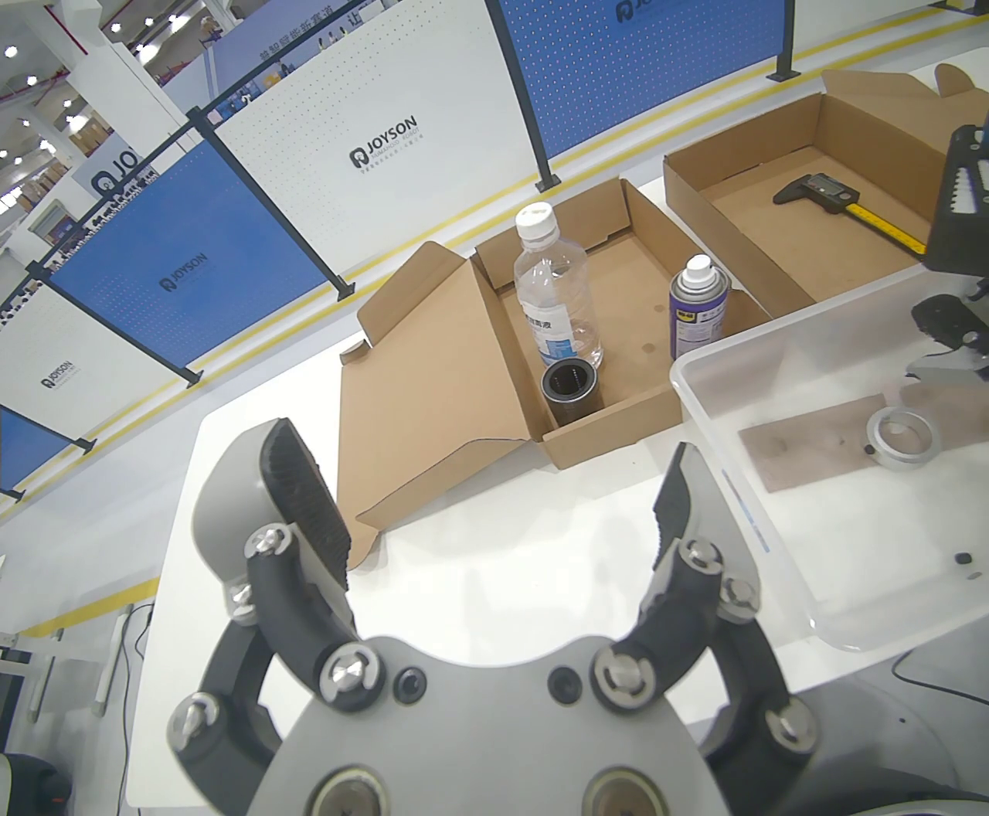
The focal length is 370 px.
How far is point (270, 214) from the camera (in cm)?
210.2
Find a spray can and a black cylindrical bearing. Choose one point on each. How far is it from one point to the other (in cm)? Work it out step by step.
Spray can: pixel (696, 304), depth ≈ 29.2 cm
Black cylindrical bearing: pixel (574, 389), depth ≈ 34.7 cm
Difference across the image ≈ 10.7 cm
Depth difference = 34.7 - 29.2 = 5.5 cm
Straight-line distance = √(difference across the image² + depth difference²) = √(10.7² + 5.5²) = 12.0 cm
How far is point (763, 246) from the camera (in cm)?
40.0
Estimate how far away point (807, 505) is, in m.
0.273
